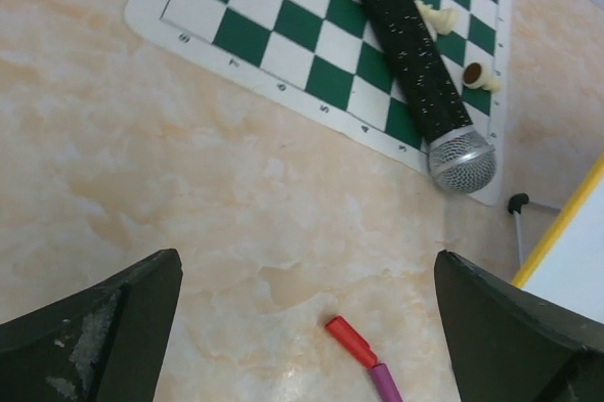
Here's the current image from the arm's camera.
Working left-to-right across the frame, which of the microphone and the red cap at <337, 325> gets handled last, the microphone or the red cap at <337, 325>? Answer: the microphone
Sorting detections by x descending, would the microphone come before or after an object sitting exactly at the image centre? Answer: before
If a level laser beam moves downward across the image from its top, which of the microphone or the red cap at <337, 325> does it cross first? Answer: the microphone
